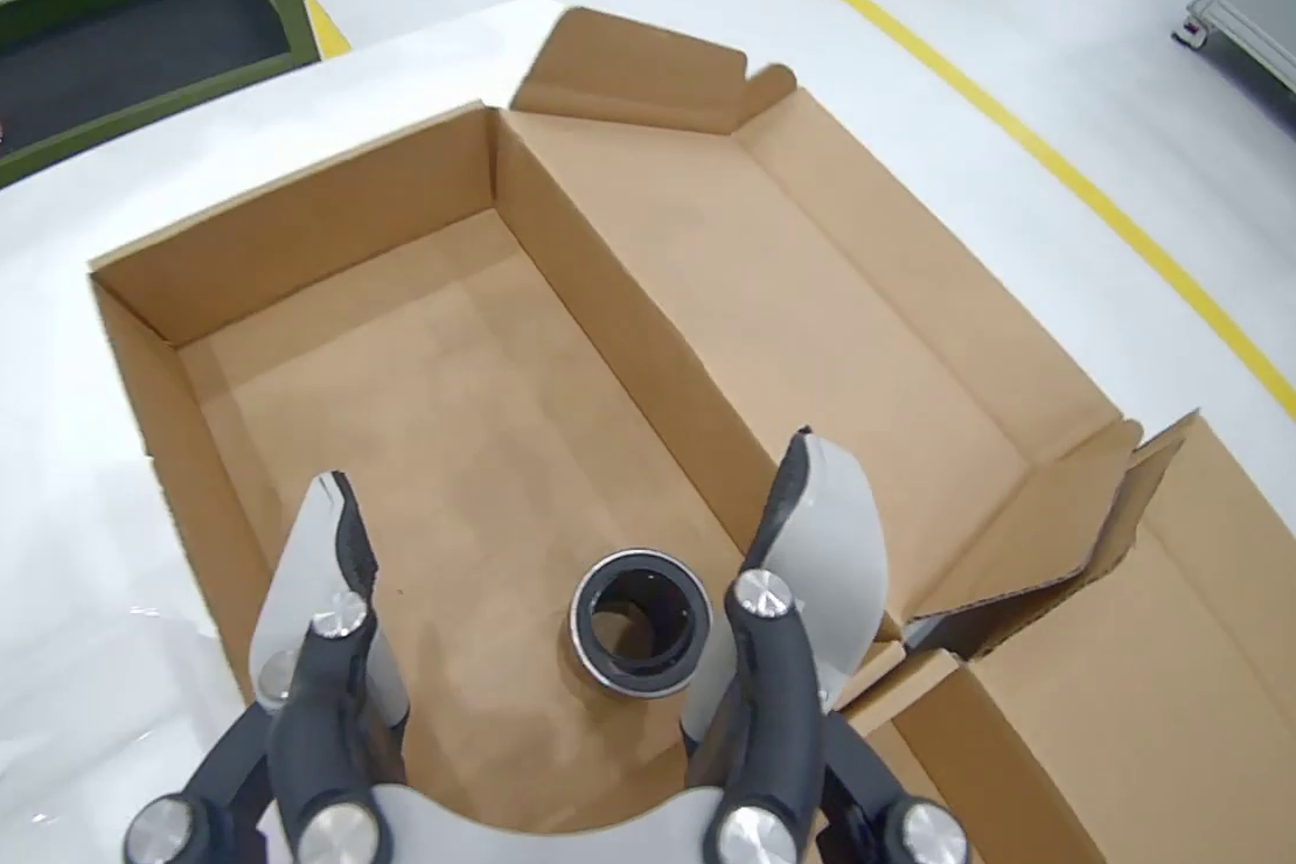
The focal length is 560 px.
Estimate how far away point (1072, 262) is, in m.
1.24
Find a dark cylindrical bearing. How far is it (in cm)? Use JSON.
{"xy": [662, 604], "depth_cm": 22.4}
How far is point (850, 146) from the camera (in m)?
0.39
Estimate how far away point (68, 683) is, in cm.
24.4
